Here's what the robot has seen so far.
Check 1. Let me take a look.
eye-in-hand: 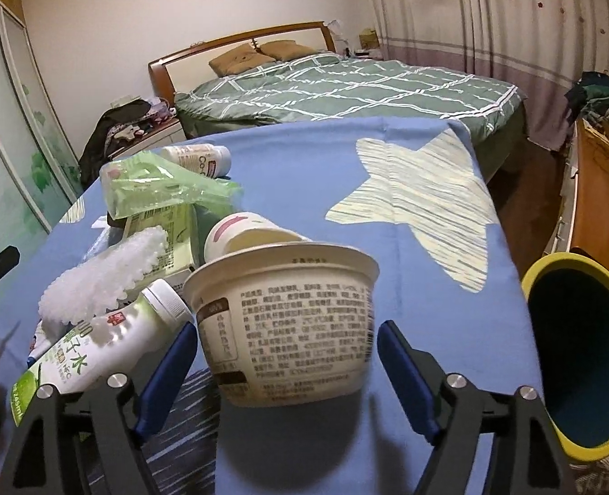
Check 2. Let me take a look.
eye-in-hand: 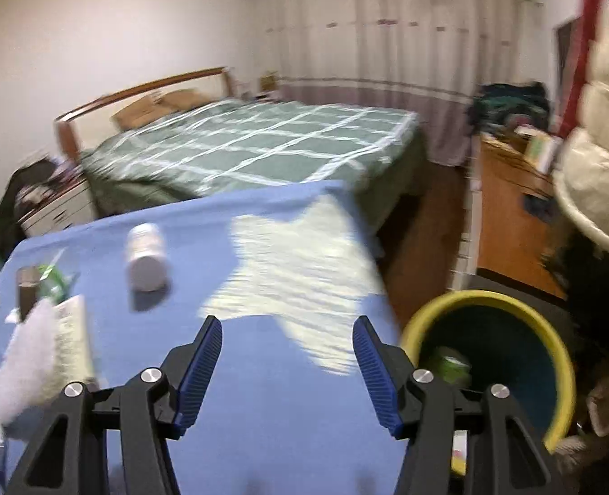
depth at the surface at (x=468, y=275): 54.8 cm
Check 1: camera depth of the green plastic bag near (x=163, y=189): 19.1 cm
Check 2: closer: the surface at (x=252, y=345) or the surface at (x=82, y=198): the surface at (x=252, y=345)
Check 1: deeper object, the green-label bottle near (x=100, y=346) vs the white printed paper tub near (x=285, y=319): the green-label bottle
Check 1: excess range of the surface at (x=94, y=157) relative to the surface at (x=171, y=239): 132.9 cm
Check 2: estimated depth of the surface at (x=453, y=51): 183.1 cm
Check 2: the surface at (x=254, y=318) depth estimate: 23.4 cm
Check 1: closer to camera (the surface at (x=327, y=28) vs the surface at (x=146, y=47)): the surface at (x=146, y=47)
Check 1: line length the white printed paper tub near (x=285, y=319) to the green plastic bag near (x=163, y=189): 16.2 cm
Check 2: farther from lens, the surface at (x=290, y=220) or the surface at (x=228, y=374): the surface at (x=290, y=220)
